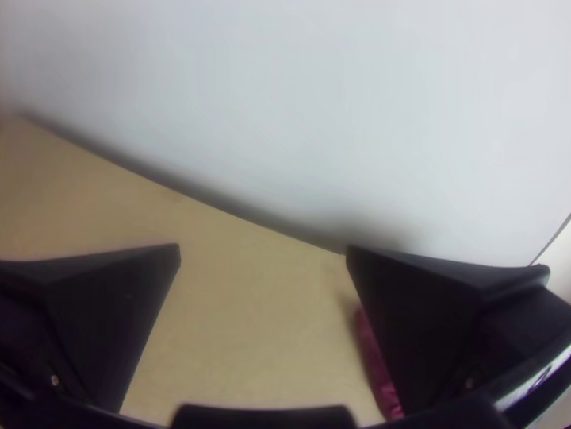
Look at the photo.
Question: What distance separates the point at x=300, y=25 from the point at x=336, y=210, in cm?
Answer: Roughly 37.0cm.

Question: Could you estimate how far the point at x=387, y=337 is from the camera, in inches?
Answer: Roughly 3.1in.

